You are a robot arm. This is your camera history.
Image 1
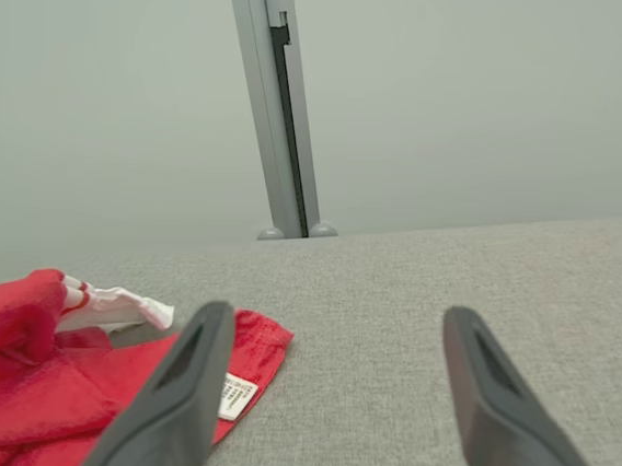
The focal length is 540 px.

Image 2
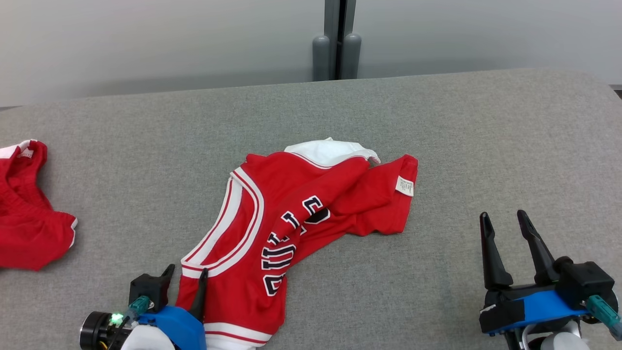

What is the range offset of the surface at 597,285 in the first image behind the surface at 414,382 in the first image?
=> 5.9 centimetres.
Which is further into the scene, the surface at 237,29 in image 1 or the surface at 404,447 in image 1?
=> The surface at 237,29 in image 1.
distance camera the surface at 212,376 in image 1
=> 8.8 centimetres.
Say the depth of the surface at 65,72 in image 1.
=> 66.5 centimetres.
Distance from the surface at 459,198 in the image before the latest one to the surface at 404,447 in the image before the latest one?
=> 50.9 centimetres.
